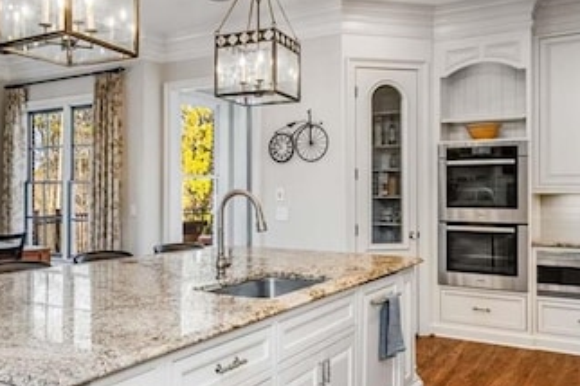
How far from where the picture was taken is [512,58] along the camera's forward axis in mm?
5211

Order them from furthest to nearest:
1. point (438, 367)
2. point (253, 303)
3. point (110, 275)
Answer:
point (438, 367)
point (110, 275)
point (253, 303)

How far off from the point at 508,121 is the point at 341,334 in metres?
3.38

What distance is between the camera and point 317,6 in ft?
17.2

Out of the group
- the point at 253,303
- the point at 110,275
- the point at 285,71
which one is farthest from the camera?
the point at 285,71

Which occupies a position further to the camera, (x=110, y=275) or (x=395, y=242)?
(x=395, y=242)

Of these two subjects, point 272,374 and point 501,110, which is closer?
point 272,374

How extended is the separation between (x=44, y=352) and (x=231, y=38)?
2459 mm

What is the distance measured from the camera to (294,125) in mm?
5489

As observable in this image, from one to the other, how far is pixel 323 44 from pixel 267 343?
3.69 m

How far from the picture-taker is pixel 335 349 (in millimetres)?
2739

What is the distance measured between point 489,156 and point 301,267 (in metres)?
2.73

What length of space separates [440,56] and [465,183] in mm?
1168

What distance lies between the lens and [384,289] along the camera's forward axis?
3306 millimetres

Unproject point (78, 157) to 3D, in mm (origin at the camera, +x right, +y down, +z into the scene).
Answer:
(-2507, -415, 6859)

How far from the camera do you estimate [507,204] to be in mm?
5236

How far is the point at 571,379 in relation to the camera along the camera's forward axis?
4376 mm

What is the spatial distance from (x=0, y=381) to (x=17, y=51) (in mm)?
1488

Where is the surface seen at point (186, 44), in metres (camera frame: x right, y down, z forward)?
(-1.09, -1.55, 6.14)

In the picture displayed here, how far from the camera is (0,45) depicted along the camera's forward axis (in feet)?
7.68

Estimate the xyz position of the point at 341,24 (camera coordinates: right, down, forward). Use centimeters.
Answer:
(44, -148, 524)

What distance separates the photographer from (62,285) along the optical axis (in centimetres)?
254

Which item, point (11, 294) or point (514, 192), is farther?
point (514, 192)
